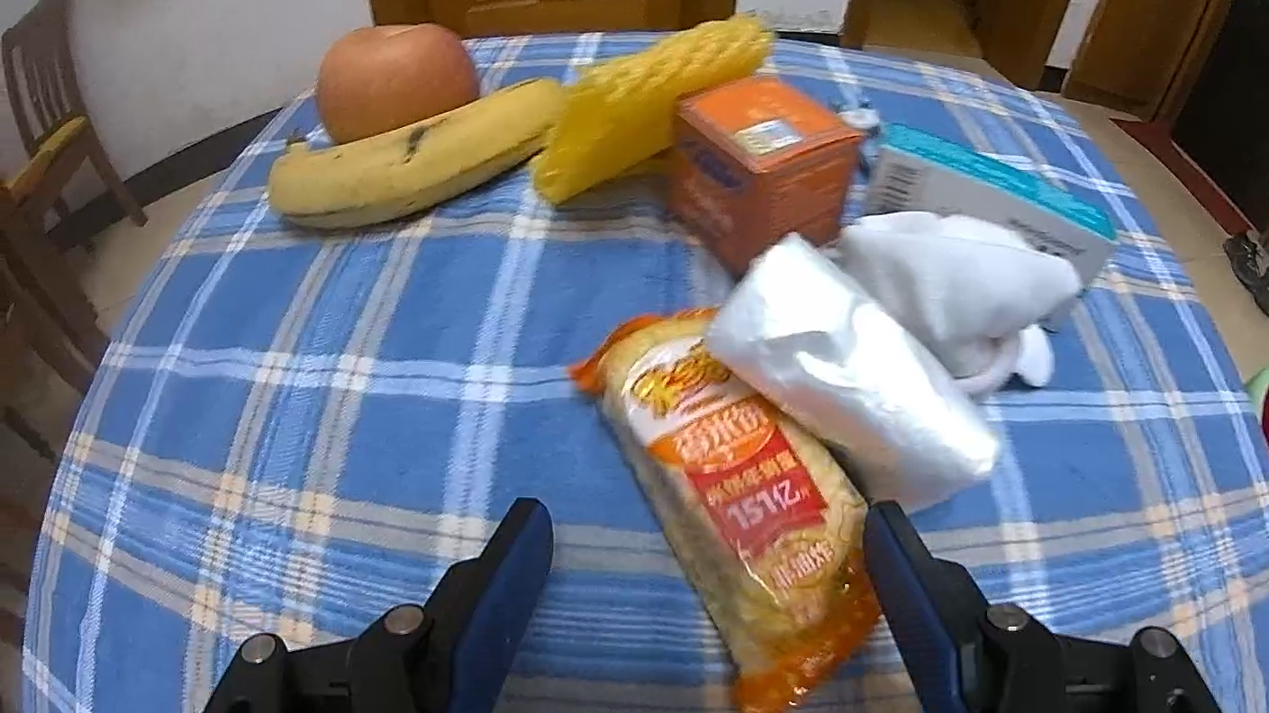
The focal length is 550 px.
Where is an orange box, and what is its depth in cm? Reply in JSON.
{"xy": [763, 165], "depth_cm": 14.2}
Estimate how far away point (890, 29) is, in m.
1.922
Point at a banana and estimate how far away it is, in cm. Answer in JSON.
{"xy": [397, 173], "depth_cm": 16.8}
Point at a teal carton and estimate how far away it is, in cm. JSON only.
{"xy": [923, 173], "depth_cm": 15.9}
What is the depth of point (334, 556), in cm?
11.5
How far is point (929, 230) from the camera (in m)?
0.133
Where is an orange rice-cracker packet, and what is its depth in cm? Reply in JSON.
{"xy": [763, 518], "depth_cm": 11.4}
